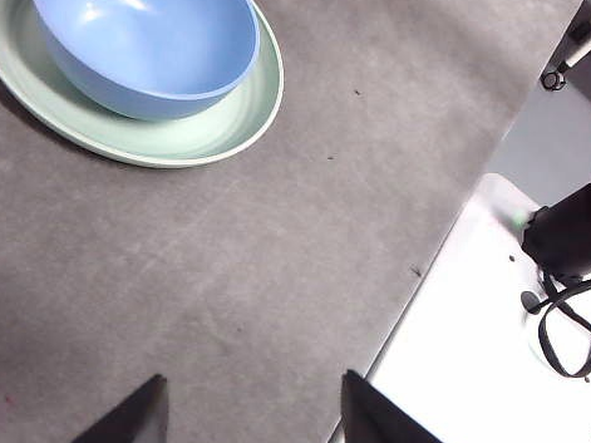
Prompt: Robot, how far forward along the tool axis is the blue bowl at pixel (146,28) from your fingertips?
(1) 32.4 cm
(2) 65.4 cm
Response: (1)

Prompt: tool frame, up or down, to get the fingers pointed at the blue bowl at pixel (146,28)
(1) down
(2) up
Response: (2)

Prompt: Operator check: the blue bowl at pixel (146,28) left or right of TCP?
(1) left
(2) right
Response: (1)

